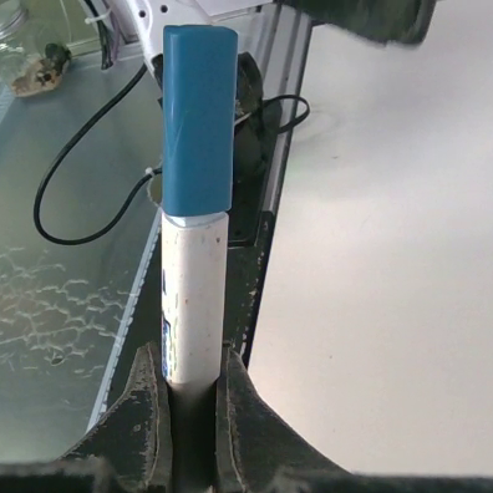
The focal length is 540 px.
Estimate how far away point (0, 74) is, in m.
0.818
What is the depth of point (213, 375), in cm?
11.3
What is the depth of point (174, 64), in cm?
8.0
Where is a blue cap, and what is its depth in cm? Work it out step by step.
Location: (199, 71)
Opposite edges: (164, 120), (232, 121)
Span in the image = √((232 − 164)² + (121 − 120)²) = 68 px
True span ≈ 1.1 cm
Depth = focal length × true span / span in the image = 540 × 1.1 / 68 = 8.7 cm
